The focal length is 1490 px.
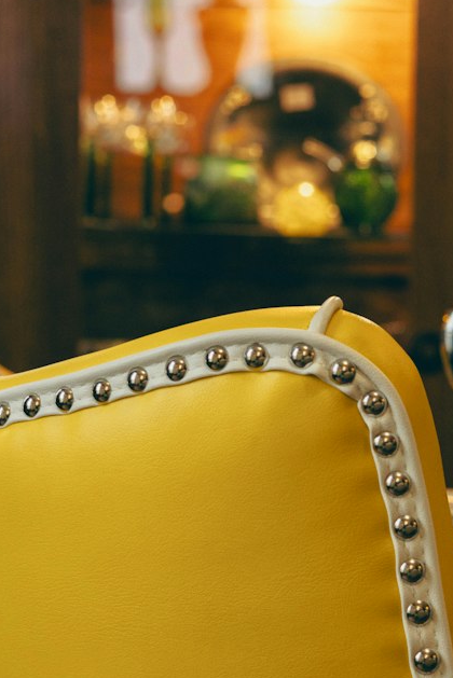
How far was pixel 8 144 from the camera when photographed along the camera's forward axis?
2.32 metres

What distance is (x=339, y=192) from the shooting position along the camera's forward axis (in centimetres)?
250

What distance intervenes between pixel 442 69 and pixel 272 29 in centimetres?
34

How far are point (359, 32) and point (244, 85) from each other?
253mm

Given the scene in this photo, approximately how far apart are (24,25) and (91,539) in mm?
1797

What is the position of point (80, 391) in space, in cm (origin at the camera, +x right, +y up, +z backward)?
(-6, -2, -66)

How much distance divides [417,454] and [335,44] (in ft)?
6.51

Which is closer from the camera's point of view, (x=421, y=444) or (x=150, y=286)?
(x=421, y=444)

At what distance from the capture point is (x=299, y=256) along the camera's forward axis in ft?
8.06

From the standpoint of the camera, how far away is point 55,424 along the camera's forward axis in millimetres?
672

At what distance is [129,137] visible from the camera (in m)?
2.49

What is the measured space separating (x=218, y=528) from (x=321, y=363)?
82 millimetres

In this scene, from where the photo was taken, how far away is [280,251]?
246 centimetres

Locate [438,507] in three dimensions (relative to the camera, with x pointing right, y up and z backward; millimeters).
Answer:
(91, -72, -634)

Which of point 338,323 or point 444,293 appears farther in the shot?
point 444,293

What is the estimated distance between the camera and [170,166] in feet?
8.27

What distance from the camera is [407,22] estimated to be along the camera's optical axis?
95.8 inches

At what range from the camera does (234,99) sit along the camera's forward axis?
104 inches

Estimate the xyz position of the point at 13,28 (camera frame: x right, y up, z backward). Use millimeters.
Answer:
(-333, 487, -2338)

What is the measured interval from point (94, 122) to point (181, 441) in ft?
6.07
